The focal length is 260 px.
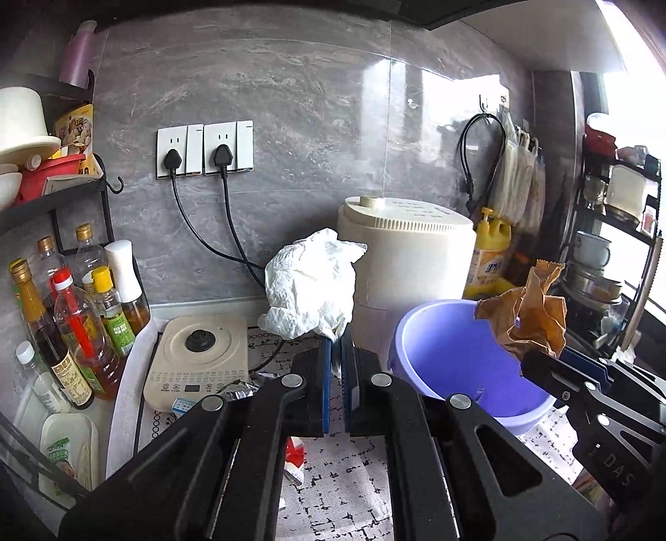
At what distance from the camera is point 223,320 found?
18.05 inches

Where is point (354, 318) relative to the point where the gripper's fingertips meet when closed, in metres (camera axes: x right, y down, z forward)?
(0.031, 0.040, 0.232)

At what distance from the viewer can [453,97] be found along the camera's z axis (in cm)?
46.2

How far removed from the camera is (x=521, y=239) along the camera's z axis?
2.117 ft

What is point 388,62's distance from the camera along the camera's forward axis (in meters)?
0.391

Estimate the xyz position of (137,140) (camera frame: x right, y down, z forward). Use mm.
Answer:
(-341, -221, 310)

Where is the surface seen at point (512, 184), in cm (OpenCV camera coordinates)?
(47.5, -21.8, 52.8)

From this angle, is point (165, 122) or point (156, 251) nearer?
point (165, 122)

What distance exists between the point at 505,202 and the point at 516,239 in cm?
17.5

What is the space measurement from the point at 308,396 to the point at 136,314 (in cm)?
45.2

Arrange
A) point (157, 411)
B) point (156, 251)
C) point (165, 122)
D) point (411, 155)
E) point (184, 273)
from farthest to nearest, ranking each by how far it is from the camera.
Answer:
point (411, 155), point (184, 273), point (156, 251), point (165, 122), point (157, 411)

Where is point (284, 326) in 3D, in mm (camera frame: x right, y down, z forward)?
(-20, 24, 101)

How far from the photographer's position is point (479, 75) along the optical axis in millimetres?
450

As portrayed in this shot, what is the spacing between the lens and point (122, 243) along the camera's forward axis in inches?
12.87

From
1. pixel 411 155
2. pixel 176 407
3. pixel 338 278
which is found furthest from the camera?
pixel 411 155

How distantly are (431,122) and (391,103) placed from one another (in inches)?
4.33

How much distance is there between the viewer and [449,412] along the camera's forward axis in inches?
2.38

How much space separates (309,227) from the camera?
488 millimetres

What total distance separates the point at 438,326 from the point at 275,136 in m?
0.396

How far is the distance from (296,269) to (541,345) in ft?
0.463

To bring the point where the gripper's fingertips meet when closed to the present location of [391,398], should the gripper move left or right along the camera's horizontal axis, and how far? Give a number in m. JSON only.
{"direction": "right", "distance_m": 0.018}

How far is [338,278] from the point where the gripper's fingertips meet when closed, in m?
0.030

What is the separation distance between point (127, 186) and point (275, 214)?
29.7 cm

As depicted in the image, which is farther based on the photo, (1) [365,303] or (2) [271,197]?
(2) [271,197]

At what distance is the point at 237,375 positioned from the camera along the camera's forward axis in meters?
0.338

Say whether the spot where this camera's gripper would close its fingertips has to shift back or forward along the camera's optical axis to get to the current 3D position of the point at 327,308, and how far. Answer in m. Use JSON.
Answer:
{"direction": "back", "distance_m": 0.019}
